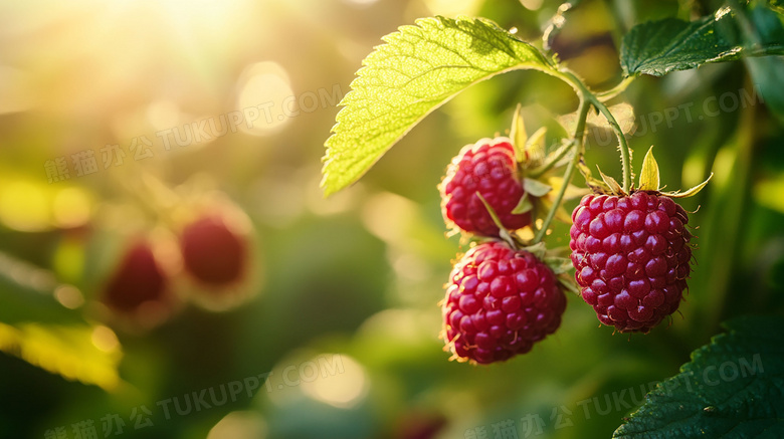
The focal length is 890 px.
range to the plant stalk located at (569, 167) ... 14.5 cm.
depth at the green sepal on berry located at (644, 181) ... 14.2 cm.
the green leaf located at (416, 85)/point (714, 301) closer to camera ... The green leaf located at (416, 85).
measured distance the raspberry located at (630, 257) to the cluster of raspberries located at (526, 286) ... 2.2 cm.
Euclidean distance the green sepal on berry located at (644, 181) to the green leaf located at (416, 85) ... 3.9 cm.
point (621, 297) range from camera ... 13.6 cm.
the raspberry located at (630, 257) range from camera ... 13.9 cm.
